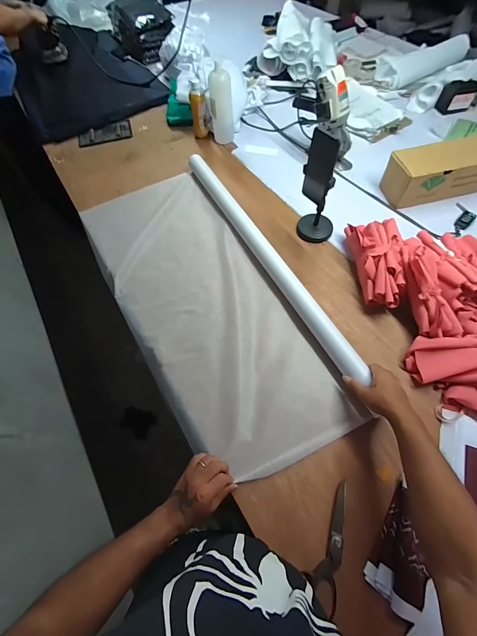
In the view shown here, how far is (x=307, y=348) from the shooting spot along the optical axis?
2.182ft

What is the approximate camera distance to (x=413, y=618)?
0.43 m

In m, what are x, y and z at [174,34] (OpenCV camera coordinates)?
(-0.283, -1.254, 1.201)

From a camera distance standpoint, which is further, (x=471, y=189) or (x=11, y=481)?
(x=471, y=189)

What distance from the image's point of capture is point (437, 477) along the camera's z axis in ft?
1.26

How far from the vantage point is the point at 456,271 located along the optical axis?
63.2cm

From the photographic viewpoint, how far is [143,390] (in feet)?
4.72

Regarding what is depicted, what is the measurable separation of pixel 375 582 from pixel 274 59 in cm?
177.9

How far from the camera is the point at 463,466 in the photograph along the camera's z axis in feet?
1.75

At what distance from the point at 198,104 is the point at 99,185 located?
46.8 cm

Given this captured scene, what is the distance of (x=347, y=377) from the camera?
59.0 centimetres

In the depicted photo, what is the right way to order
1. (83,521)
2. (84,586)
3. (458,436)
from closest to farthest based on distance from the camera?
(84,586)
(458,436)
(83,521)

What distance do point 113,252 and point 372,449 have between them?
834 mm

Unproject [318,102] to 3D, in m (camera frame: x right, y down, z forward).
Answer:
(0.249, -0.675, 0.851)

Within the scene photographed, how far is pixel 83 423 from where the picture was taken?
4.146 ft

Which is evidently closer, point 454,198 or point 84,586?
point 84,586

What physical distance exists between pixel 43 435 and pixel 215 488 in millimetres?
652

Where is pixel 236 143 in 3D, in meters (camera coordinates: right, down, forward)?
(-0.010, -0.688, 1.073)

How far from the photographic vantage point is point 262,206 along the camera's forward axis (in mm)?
914

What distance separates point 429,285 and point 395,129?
2.706ft

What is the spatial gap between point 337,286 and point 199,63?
3.523 ft

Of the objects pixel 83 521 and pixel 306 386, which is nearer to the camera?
pixel 306 386

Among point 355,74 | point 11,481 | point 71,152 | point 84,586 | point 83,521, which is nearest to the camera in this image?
point 84,586
